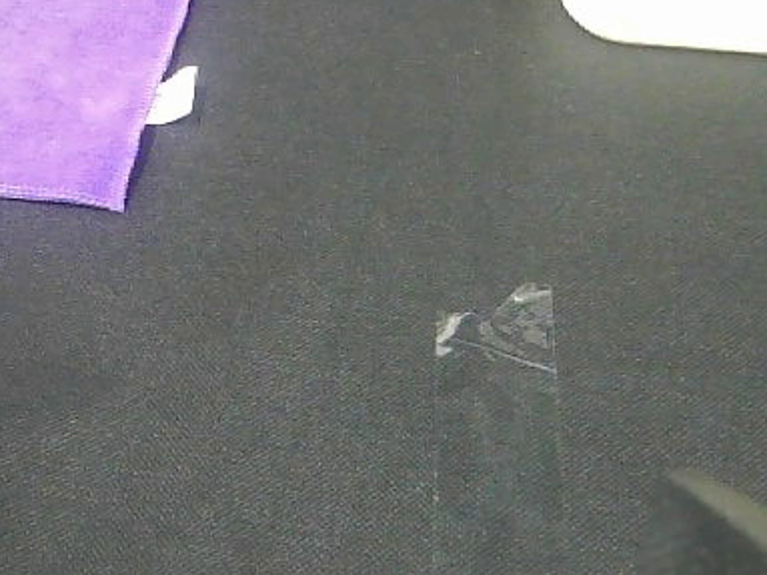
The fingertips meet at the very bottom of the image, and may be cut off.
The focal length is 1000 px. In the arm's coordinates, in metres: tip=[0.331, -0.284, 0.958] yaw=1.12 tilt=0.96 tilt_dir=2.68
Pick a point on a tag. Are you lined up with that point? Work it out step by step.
Tag: at (177, 95)
Where the gripper would land if lowered straight down: below the picture
Offset right in the picture ≈ -0.026 m
Offset up in the picture ≈ 0.301 m
Picture right, in the arm's axes = (cos(yaw), sin(yaw)) = (cos(1.12), sin(1.12)) = (0.436, 0.900)
Picture up, in the arm's axes = (-sin(yaw), cos(yaw)) = (-0.900, 0.436)
Move = offset right × picture right + offset up × picture up = -0.026 × (0.436, 0.900) + 0.301 × (-0.900, 0.436) = (-0.282, 0.108) m
New position = tip + move = (0.331, -0.284) + (-0.282, 0.108) = (0.049, -0.176) m
Length of the move = √((-0.282)² + 0.108²) = 0.302 m
Lined up (within 0.02 m)? 0.302 ≥ 0.02, so no
